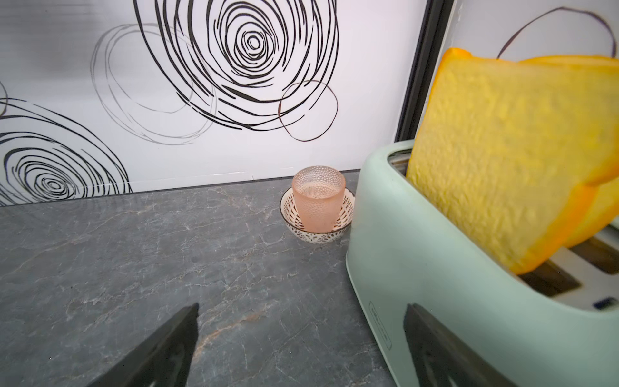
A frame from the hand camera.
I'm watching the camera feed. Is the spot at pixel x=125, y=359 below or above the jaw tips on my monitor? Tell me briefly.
The spot at pixel x=125, y=359 appears below the jaw tips in the photo.
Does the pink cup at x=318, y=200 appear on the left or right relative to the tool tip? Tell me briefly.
My answer: right.
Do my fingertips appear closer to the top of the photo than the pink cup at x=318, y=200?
No.
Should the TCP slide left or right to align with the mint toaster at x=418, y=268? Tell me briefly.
Right, no doubt.
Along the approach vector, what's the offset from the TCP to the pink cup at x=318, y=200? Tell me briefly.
17.7 centimetres from the fingertips.
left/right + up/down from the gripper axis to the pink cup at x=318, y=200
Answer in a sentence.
You'd move 1.7 centimetres to the right and 4.2 centimetres down.
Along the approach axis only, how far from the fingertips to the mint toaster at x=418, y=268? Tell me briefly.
Roughly 4.2 centimetres ahead of the tips.
